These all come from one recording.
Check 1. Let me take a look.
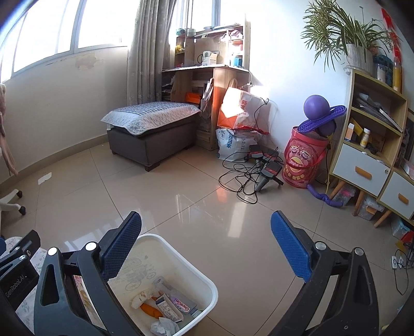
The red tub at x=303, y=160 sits 82.5 cm from the camera.
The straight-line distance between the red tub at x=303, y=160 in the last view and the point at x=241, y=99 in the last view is 58.2 cm.
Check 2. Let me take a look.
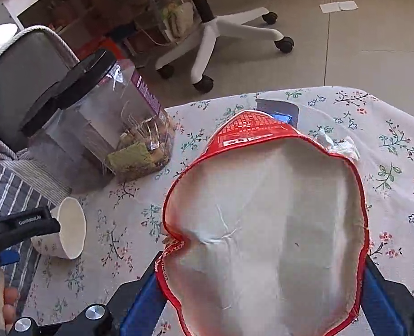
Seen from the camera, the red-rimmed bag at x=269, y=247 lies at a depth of 9.2 cm.
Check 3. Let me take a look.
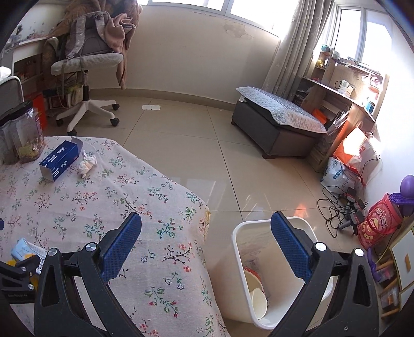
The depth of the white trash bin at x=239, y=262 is 22.6 cm.
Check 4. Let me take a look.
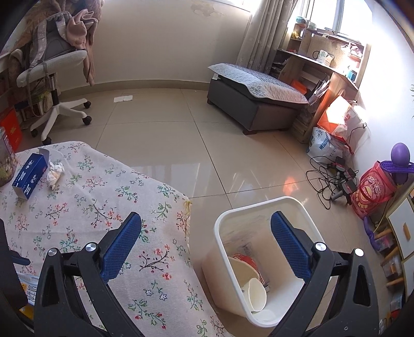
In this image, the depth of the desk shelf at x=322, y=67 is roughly 84.9 cm.
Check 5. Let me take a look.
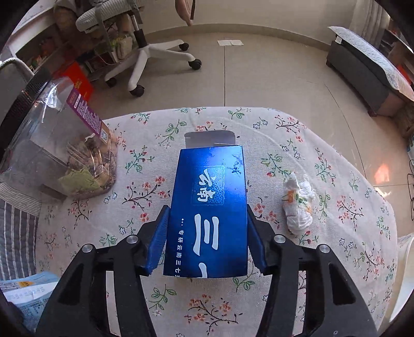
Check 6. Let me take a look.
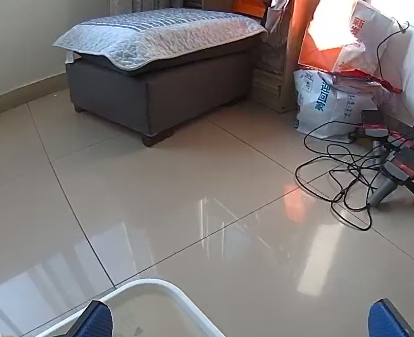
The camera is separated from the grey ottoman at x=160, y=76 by 92.0 cm.
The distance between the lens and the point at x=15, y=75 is 139.9 cm.
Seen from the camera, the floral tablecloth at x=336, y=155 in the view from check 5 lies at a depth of 18.6 cm.
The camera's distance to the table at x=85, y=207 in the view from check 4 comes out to 20.9 cm.
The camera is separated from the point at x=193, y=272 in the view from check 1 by 25.4 cm.
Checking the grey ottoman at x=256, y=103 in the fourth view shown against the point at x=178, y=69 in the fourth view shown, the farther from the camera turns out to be the point at x=178, y=69 in the fourth view shown.
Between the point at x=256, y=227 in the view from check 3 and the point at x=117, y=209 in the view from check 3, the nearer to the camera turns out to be the point at x=117, y=209 in the view from check 3.
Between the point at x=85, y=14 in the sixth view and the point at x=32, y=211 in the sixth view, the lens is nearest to the point at x=32, y=211 in the sixth view.
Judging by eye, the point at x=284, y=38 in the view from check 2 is 87.1 cm from the camera.
